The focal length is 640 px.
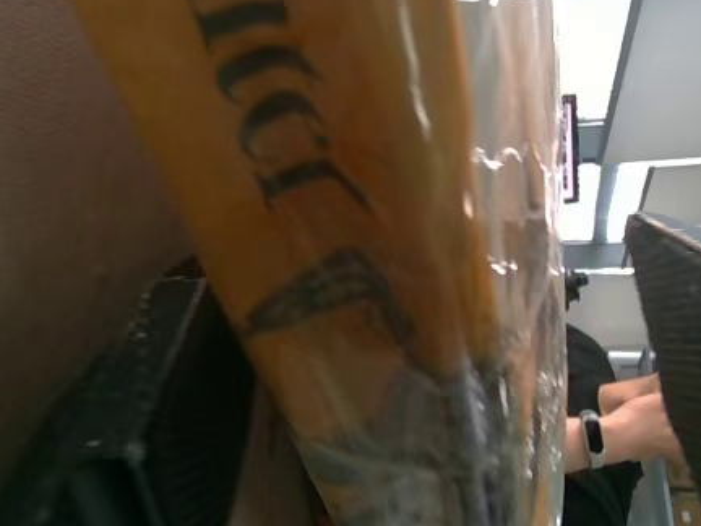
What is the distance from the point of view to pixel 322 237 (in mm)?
62

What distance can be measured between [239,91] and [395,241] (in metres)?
0.020

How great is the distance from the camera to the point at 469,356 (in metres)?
0.065

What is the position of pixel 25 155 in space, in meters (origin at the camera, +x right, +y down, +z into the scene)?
(-0.039, -0.013, 0.078)

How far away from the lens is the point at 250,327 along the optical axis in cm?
6.8

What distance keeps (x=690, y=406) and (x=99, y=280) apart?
0.080 metres

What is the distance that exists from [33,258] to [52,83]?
0.023 metres

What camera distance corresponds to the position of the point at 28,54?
8.0 centimetres

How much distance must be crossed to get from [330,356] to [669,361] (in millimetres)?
53

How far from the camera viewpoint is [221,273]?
65mm

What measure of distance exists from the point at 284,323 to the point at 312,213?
1.3 cm

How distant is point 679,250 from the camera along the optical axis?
8.4cm

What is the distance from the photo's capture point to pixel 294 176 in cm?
6.0

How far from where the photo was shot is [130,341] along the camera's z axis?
2.88 inches

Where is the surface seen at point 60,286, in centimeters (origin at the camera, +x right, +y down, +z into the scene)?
(-3.5, 0.3, 8.0)

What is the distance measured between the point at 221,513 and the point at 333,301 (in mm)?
33

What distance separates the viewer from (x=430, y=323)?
0.063 meters

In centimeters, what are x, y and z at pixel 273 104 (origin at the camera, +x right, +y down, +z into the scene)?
(-0.7, -1.4, 5.8)
